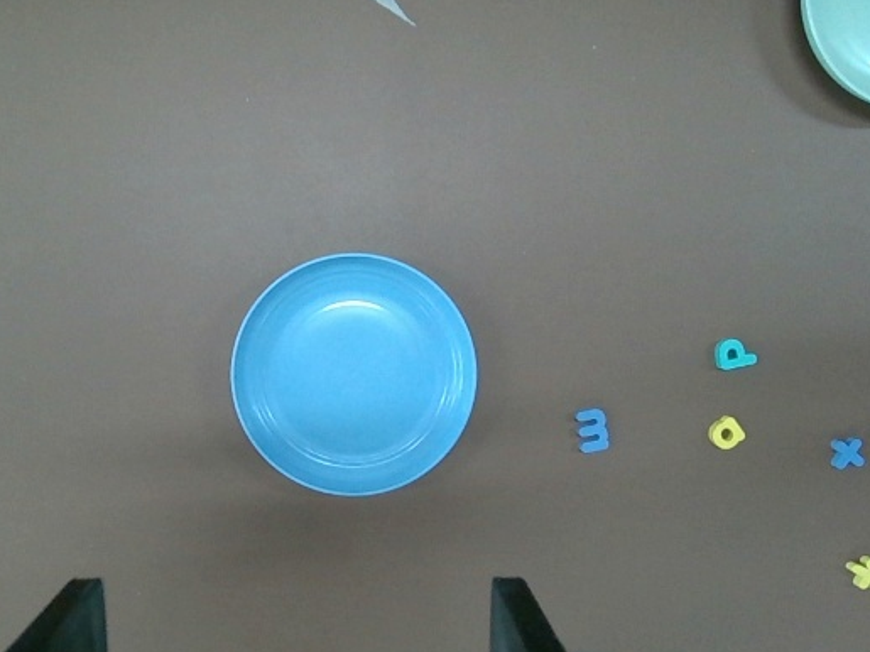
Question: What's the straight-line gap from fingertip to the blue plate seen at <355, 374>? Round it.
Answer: 39 centimeters

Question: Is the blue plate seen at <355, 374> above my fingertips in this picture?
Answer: yes

